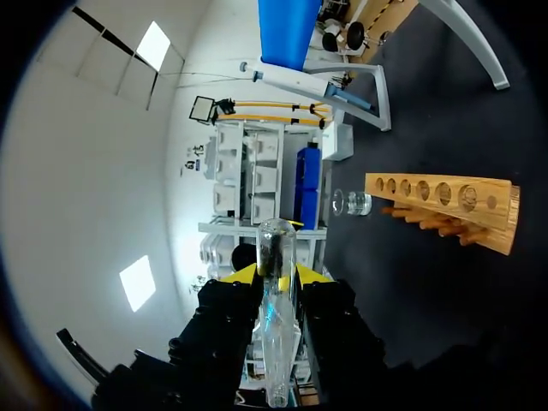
How far back from the lens is the spot at pixel x=303, y=240?
[1] 218 cm
[2] 313 cm
1
distance from camera to the spot at pixel x=244, y=145?
[1] 430 cm
[2] 205 cm
[3] 98 cm
[4] 47 cm
2
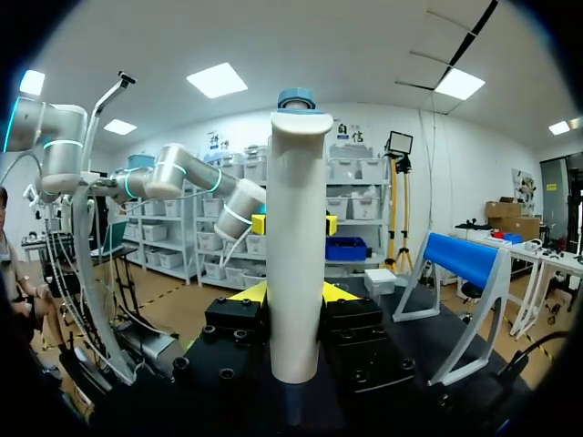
How far back from the lens is the spot at pixel x=158, y=276?
[1] 649 cm
[2] 394 cm
[3] 145 cm
[4] 239 cm
4
distance from camera to the spot at pixel x=250, y=140?
[1] 381 cm
[2] 768 cm
[3] 541 cm
[4] 268 cm
4
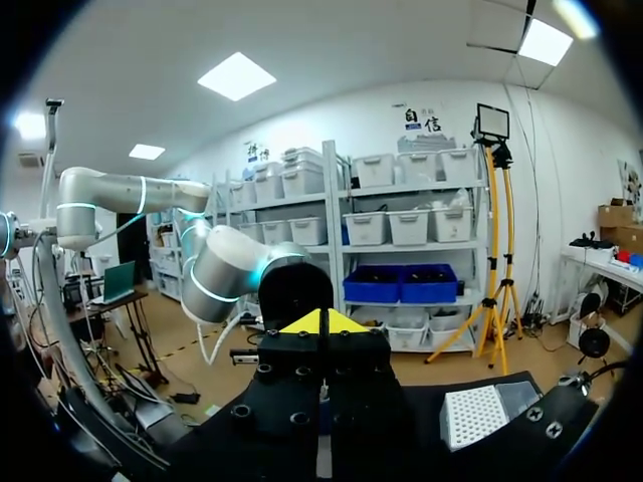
How far back from the lens is the spot at pixel x=377, y=196?
[1] 116 cm
[2] 190 cm
2
distance from camera to the spot at pixel x=237, y=309?
[1] 234 cm
[2] 35 cm
[3] 65 cm
[4] 124 cm
1
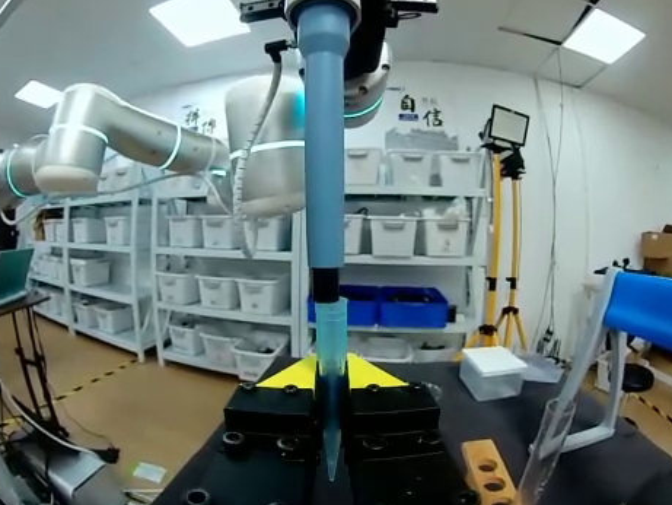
How far back from the lens is the spot at pixel x=493, y=59?
[1] 135 cm
[2] 202 cm
2
distance from camera to the spot at pixel x=88, y=247?
[1] 216 cm
[2] 124 cm
[3] 376 cm
[4] 72 cm
1
